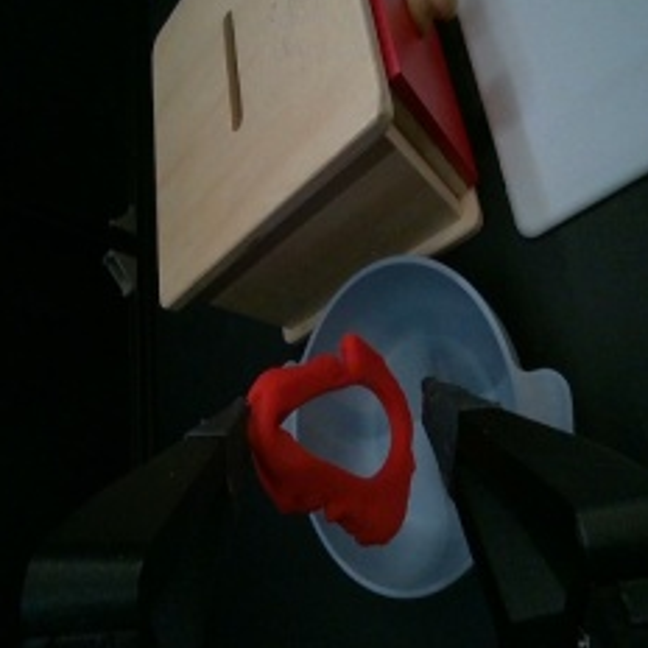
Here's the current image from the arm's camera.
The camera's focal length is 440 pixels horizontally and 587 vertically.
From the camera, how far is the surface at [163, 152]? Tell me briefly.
Looks like 25.2cm.
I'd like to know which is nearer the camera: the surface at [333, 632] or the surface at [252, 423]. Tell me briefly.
Going with the surface at [252, 423].
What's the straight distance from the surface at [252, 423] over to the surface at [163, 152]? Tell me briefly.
approx 16.5cm
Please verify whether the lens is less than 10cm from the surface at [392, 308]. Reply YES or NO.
NO.
